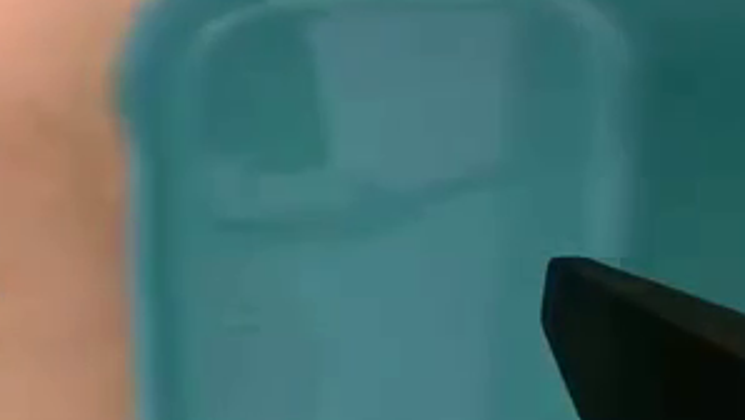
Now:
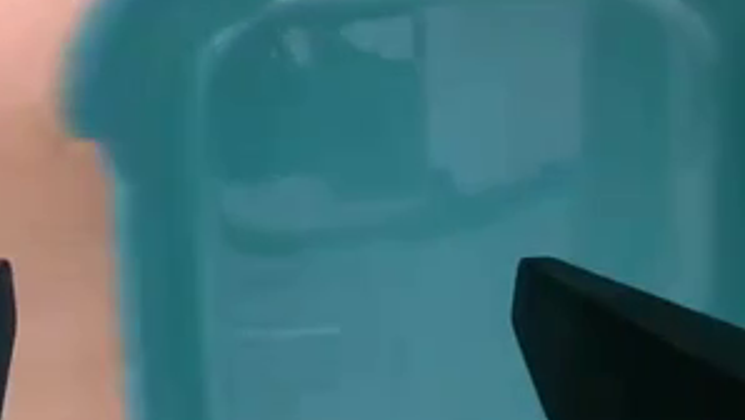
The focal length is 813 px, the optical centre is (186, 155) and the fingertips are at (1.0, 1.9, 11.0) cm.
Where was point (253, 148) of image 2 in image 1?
[234, 140]
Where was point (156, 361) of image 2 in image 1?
[159, 335]
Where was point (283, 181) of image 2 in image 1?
[257, 171]
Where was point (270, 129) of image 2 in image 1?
[244, 123]
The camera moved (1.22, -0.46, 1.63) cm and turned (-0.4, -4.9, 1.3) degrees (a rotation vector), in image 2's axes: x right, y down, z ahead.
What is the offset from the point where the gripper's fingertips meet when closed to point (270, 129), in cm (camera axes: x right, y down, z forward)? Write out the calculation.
In image 1: (244, 123)
Lens distortion: small
With the camera's turn undone = (244, 123) rotated by (0.4, 4.9, -1.3) degrees = (314, 115)
Shift in x = 314 - 270 = 44 px
Pixels from centre = 314 - 186 = 128 px
Depth = (focal length * move right - pixels from centre * move ahead) / shift = (813 * 1.22 - 128 * 1.63) / 44 = (991.86 - 208.64) / 44 = 783.22 / 44 = 17.8 cm
Right of the camera = (x - centre x) * depth / focal length = (270 - 186) * 17.8 / 813 = 1.8 cm
Down from the camera = (y - centre y) * depth / focal length = (129 - 155) * 17.8 / 813 = -0.6 cm
Offset = (right, down, depth) - fingertips = (1.8, -0.6, 17.8) - (1.0, 1.9, 11.0) = (0.8, -2.5, 6.8) cm
Between the fingers? no
